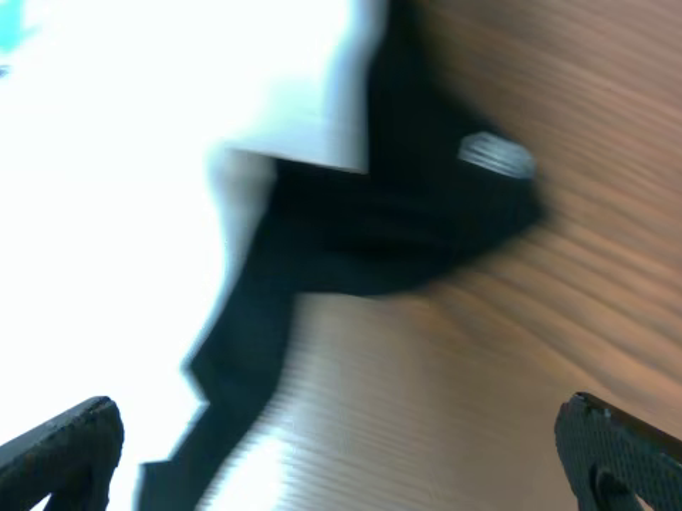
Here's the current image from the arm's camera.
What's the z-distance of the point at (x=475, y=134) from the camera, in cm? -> 20.3 cm.
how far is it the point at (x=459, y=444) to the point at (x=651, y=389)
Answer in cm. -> 9.9 cm.
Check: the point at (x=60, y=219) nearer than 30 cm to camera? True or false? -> True.
